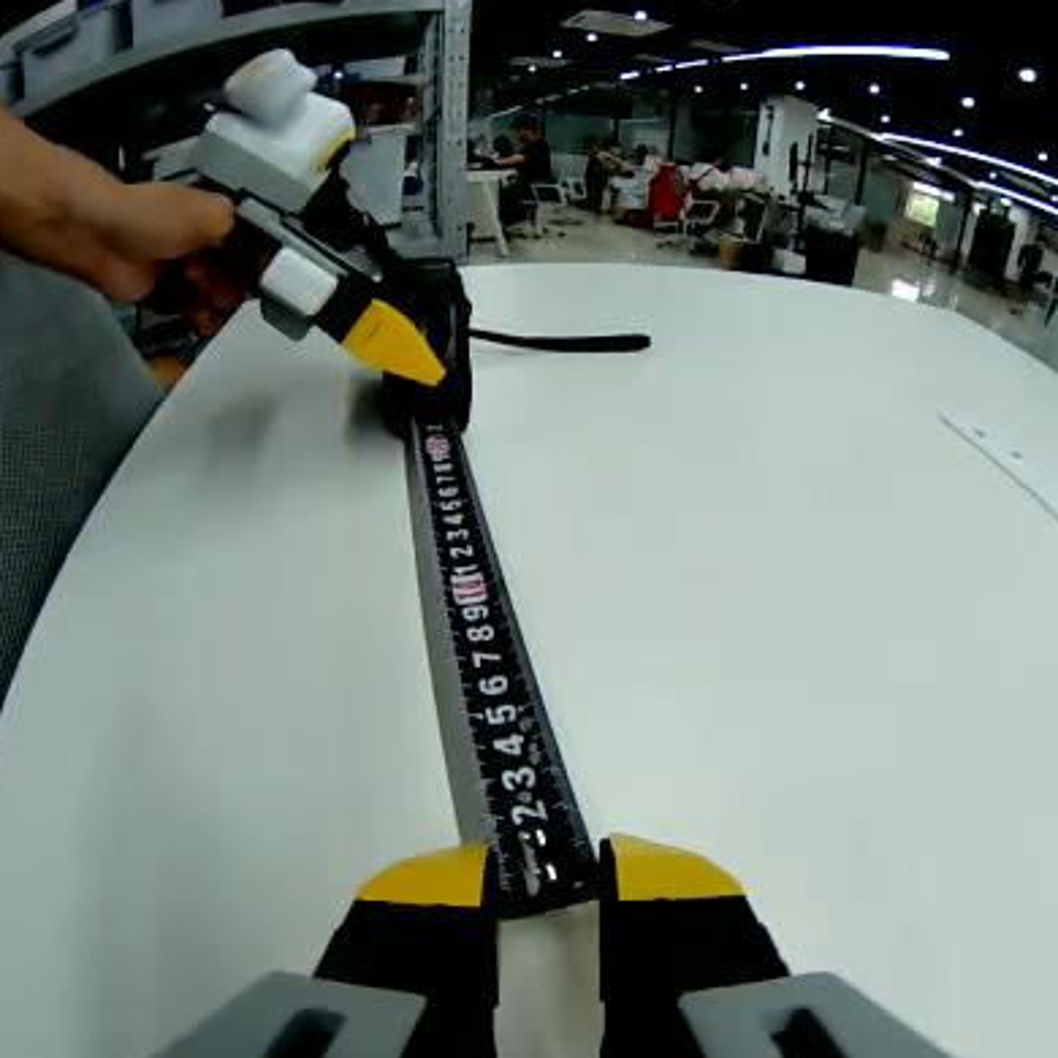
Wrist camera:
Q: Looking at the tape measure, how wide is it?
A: A grasp on the tape measure requires a jaw opening of about 30 millimetres.
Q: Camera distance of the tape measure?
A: Relative to the camera, the tape measure sits at a depth of 136 millimetres.
